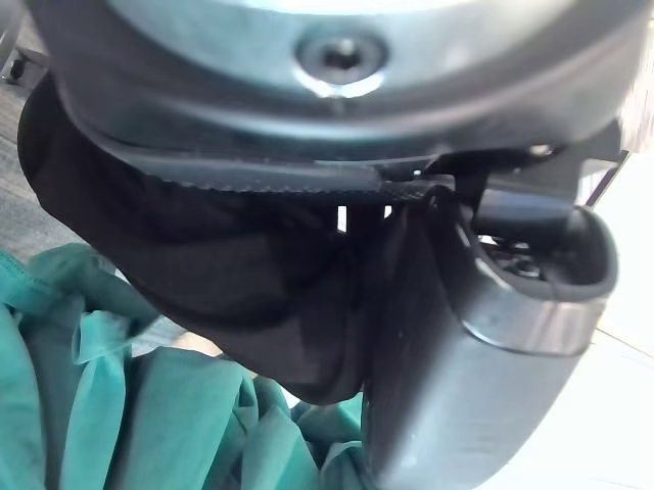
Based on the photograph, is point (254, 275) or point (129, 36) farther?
point (254, 275)

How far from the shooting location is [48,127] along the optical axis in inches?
3.84

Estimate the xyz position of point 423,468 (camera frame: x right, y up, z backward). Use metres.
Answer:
(0.018, -0.046, -0.067)

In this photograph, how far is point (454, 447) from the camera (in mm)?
63

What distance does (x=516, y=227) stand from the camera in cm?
5.1

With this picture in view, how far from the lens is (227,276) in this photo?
0.092 metres

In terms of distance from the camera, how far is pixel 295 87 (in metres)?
0.044

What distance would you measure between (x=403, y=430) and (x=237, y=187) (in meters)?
0.062

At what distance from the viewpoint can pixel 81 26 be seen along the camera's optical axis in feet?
0.134

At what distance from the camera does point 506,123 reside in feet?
0.148

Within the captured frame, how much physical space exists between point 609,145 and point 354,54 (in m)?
0.043

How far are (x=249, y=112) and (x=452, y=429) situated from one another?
0.067 m

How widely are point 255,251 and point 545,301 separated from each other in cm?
7.2

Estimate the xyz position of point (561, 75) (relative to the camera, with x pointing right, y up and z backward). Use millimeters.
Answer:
(29, 25, -40)

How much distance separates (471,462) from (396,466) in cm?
1.6

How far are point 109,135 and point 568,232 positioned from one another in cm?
8.1

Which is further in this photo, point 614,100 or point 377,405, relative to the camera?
point 377,405

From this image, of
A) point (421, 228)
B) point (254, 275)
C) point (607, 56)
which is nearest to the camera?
point (607, 56)

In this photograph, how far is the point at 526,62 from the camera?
0.128 ft

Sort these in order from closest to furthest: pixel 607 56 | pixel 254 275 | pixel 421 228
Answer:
pixel 607 56
pixel 421 228
pixel 254 275

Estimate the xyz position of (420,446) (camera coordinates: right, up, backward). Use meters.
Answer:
(0.017, -0.039, -0.064)

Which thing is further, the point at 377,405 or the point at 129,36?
the point at 377,405

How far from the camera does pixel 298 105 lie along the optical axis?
45 mm
